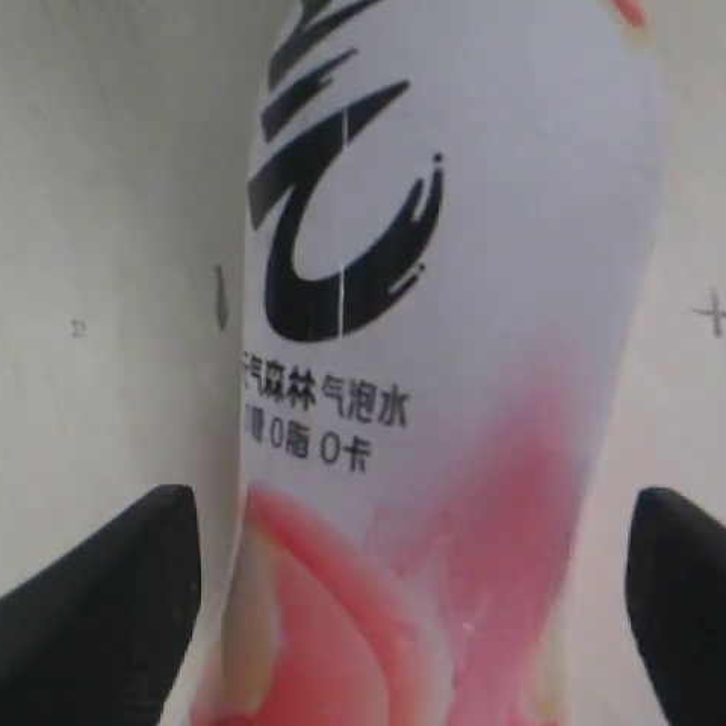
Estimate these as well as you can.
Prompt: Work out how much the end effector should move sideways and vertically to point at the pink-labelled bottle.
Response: Right by 0.7 cm, up by 6.0 cm

